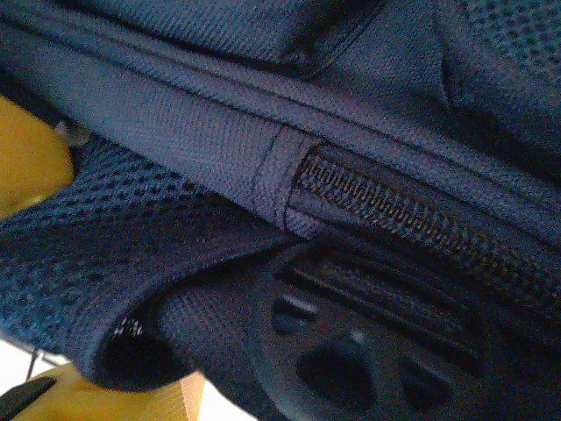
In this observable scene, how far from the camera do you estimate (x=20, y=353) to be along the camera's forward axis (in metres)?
0.220

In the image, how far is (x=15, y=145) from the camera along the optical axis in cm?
7.3

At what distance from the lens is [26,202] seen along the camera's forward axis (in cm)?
7.2

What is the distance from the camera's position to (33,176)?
0.075 meters

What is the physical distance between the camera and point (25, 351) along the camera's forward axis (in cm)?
21.8
